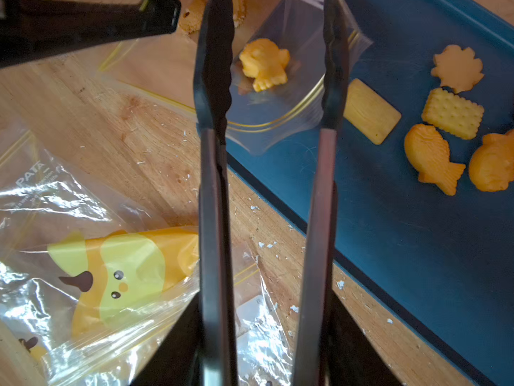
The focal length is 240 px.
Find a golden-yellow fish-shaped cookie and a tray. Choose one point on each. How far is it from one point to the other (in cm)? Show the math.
Golden-yellow fish-shaped cookie: pixel (426, 147), depth ≈ 21.1 cm
Tray: pixel (462, 261), depth ≈ 21.3 cm
Offset across the image ≈ 10.0 cm
Depth offset = 21.3 - 21.1 = 0.2 cm
Distance = √(offset across the image² + depth offset²) = √(10.0² + 0.2²) = 10.0 cm
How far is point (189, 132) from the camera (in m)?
0.248
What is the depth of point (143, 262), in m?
0.199
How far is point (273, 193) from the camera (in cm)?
23.2
